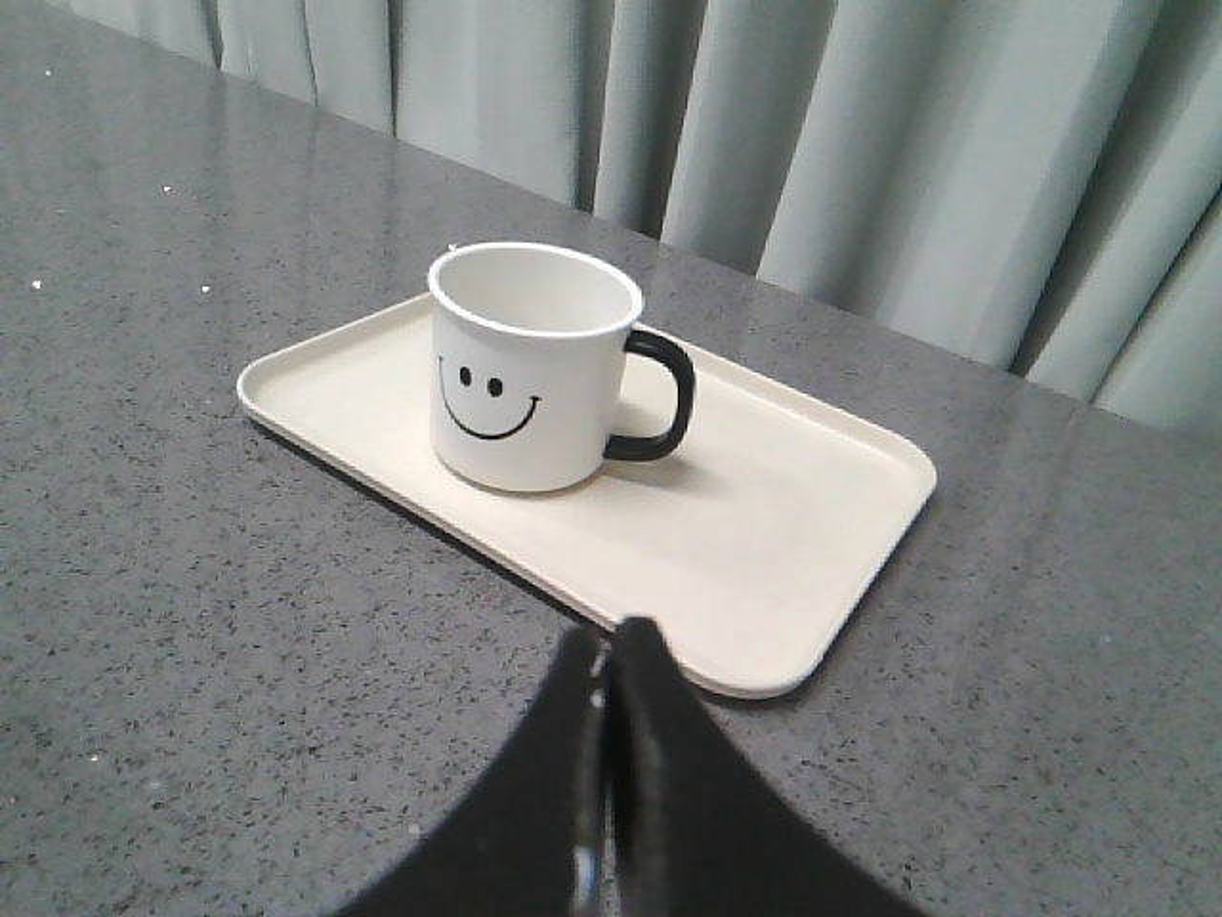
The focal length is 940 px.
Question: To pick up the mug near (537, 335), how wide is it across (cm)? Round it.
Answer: ~11 centimetres

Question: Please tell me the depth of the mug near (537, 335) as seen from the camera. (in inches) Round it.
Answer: ~15 inches

